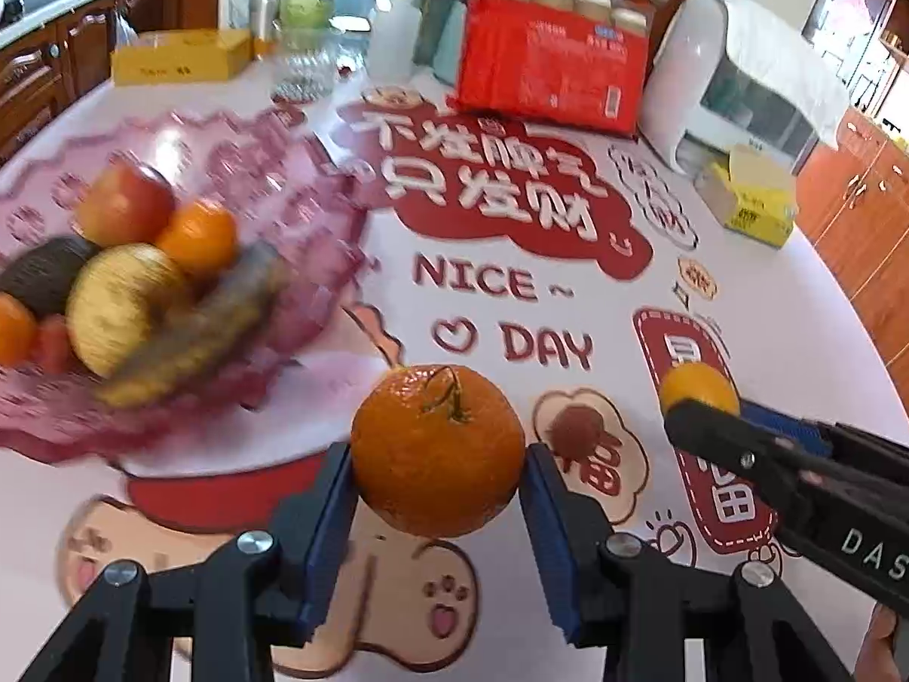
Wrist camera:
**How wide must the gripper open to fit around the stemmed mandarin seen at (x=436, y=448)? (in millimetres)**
42 millimetres

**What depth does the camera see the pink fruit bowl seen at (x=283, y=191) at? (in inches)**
11.2 inches

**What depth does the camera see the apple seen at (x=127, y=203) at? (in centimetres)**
22.8 centimetres

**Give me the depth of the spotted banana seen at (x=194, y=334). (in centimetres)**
18.3 centimetres

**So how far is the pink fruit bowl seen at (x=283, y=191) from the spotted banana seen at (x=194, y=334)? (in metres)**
0.141 metres

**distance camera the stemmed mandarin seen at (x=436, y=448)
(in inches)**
3.9 inches

